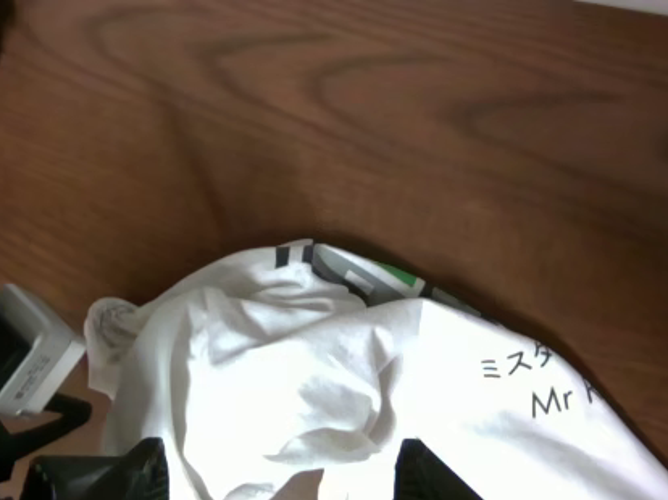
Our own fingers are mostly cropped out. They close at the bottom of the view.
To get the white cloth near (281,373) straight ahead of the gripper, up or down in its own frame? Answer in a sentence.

For pointing at the white cloth near (281,373), the required vertical shift in the gripper's own frame is down.

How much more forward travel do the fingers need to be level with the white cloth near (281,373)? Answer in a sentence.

Ignoring sideways offset, the white cloth near (281,373) is ahead of the fingertips along the gripper's axis by 16.6 cm.

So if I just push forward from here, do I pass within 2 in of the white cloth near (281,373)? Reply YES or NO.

NO

